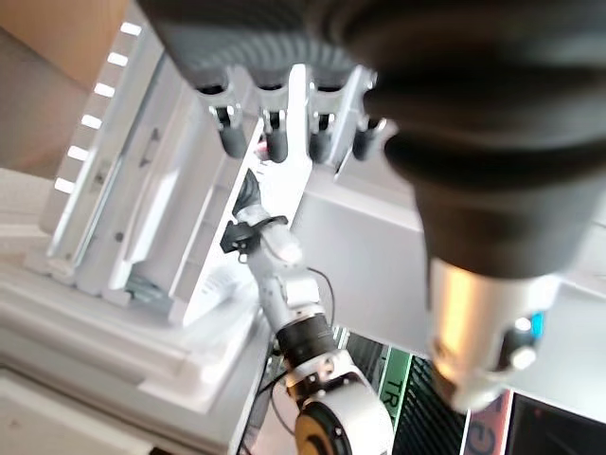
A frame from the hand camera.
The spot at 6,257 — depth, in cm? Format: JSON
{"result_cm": 25.0}
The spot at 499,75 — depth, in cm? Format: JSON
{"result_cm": 4.7}
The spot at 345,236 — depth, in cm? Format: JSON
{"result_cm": 80.0}
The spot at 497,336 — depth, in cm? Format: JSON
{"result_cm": 8.1}
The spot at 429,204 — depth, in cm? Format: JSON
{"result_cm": 6.8}
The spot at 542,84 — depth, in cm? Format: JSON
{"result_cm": 4.6}
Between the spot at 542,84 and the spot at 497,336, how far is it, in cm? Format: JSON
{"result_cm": 6.3}
